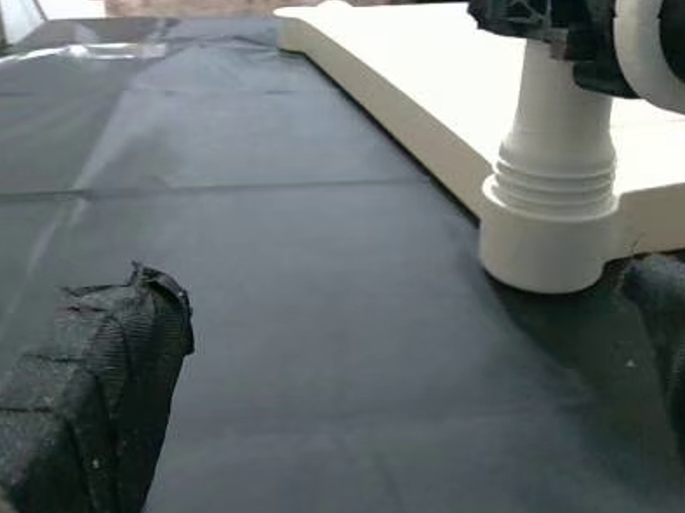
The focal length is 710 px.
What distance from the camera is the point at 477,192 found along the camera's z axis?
0.34 metres

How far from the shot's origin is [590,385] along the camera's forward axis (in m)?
0.23

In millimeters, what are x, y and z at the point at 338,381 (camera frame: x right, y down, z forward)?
(-1, 42, 237)

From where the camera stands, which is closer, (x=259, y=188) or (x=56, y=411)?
(x=56, y=411)

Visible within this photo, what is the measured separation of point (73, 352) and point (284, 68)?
23.49 inches

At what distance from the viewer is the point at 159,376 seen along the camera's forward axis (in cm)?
8.9

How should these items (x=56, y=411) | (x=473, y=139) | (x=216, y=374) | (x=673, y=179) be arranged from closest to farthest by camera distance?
(x=56, y=411), (x=216, y=374), (x=673, y=179), (x=473, y=139)

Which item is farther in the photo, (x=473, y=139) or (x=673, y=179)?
(x=473, y=139)

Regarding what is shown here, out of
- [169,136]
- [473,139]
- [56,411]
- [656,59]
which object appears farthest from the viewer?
[169,136]

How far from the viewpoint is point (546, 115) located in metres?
0.25

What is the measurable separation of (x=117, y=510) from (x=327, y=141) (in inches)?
15.58

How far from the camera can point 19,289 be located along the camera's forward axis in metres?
0.29

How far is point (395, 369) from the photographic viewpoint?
243 millimetres

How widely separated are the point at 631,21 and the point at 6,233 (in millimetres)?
289

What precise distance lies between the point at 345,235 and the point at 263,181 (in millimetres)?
82

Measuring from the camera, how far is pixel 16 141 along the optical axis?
45.6 centimetres

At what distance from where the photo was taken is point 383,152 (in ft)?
1.45

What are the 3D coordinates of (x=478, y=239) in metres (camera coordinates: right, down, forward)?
(0.065, -0.008, 0.333)

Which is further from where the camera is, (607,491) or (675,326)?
(607,491)

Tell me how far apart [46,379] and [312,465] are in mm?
144

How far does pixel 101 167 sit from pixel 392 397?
0.862 feet

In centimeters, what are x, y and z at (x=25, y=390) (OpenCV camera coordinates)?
(-3.0, 1.3, 6.9)

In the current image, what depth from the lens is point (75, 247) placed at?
1.065 feet
